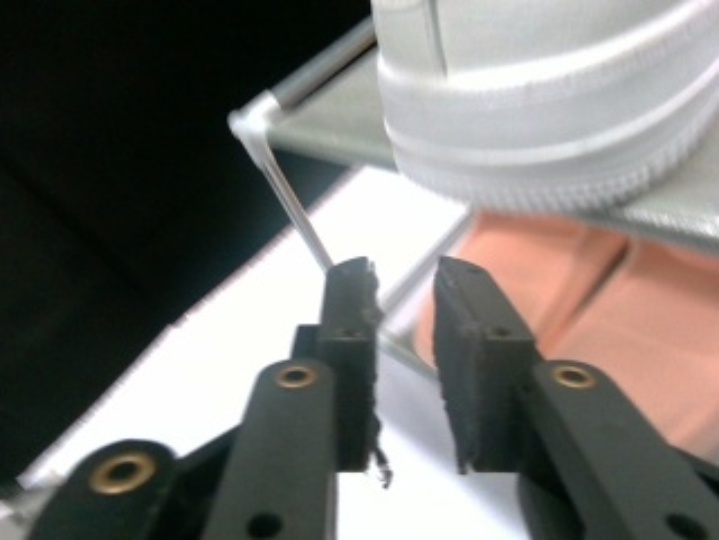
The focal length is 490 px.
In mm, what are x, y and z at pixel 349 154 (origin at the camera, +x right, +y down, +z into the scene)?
(-4, -45, 192)

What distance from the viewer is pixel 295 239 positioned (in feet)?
1.653

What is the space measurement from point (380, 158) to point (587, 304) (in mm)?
197

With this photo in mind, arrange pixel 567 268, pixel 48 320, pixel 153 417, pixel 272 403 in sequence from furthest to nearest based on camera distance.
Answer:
pixel 48 320 > pixel 153 417 > pixel 567 268 > pixel 272 403

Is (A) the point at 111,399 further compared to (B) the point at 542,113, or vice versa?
(A) the point at 111,399

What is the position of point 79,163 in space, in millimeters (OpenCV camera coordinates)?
(-578, -221, 1006)

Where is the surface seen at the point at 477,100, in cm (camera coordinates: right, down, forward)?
(2.5, -3.7, 10.5)

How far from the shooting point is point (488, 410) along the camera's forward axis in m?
0.073

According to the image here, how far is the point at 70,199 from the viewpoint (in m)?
1.019

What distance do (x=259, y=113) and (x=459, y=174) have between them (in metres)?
0.159

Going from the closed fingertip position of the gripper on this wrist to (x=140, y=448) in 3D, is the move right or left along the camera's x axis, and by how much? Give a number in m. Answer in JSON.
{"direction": "left", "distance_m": 0.036}

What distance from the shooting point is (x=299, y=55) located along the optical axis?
1.265m

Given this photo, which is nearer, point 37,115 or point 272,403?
point 272,403

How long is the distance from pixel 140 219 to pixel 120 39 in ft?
1.252

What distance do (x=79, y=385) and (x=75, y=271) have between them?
29.0 centimetres

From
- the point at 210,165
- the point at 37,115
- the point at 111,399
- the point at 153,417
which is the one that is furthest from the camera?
the point at 210,165

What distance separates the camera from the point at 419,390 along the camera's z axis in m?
0.328

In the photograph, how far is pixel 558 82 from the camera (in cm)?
9.5

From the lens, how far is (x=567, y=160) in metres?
0.105

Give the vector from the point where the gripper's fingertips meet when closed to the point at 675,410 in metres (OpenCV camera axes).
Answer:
(0.139, 0.059, 0.114)

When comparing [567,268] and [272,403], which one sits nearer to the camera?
[272,403]

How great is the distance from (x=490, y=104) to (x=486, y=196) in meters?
0.025

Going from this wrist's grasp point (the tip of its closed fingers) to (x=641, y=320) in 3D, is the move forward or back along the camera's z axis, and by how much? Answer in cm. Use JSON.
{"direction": "forward", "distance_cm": 15.1}

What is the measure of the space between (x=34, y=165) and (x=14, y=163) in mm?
33

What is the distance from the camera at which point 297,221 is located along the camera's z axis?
0.305m

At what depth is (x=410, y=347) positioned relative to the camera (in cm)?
34.8

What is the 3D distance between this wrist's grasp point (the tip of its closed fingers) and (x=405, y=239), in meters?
0.326
